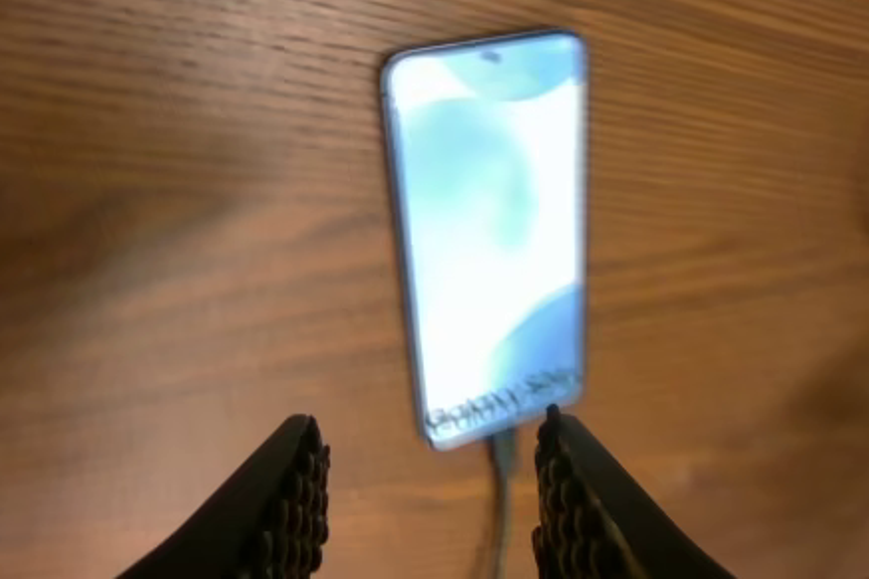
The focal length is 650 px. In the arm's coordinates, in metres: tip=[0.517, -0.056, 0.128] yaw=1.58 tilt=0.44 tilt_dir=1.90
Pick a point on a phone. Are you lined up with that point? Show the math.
Phone: at (484, 98)
Spot straight below the gripper: (247, 211)
Offset right in the image ~ 0.077 m
Offset up in the image ~ 0.033 m
Image right, in the arm's axes = (cos(yaw), sin(yaw)) = (cos(1.58), sin(1.58)) = (-0.009, 1.000)
Image up, in the arm's axes = (-sin(yaw), cos(yaw)) = (-1.000, -0.009)
Move = offset right * image right + offset up * image up = 0.077 * (-0.009, 1.000) + 0.033 * (-1.000, -0.009) = (-0.034, 0.077) m
Target = tip + move = (0.517, -0.056) + (-0.034, 0.077) = (0.483, 0.021) m
Distance to move = sqrt((-0.034)**2 + 0.077**2) = 0.084 m
Lined up (within 0.02 m)? 0.084 >= 0.02, so no
